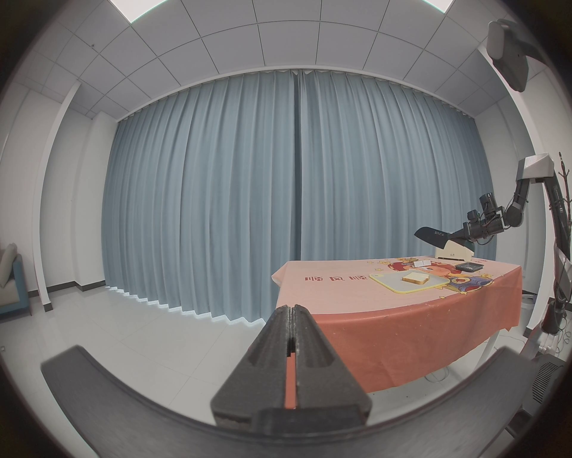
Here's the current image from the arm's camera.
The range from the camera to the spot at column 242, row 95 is 137.8 centimetres.
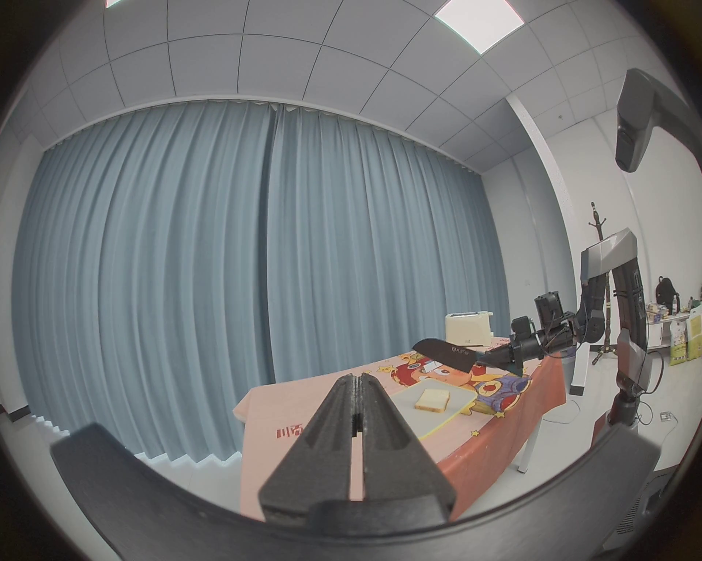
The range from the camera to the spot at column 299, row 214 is 125.4 centimetres.
